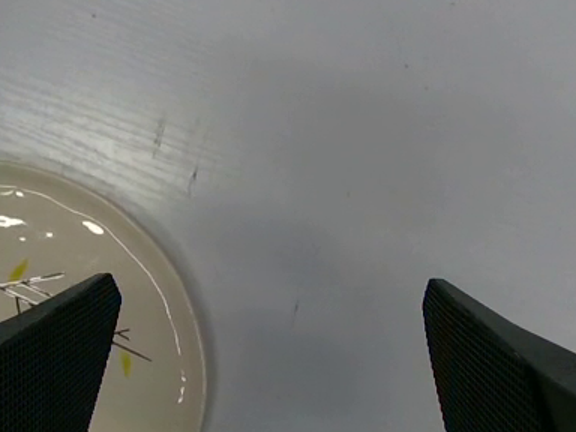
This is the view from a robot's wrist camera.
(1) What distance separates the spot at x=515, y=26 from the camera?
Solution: 32.8 cm
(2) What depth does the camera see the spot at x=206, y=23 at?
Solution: 29.9 cm
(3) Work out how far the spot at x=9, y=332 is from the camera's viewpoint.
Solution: 10.3 cm
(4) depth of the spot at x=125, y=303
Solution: 29.4 cm
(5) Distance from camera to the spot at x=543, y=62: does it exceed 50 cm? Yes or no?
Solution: No
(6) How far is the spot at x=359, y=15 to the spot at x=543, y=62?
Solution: 11.1 cm
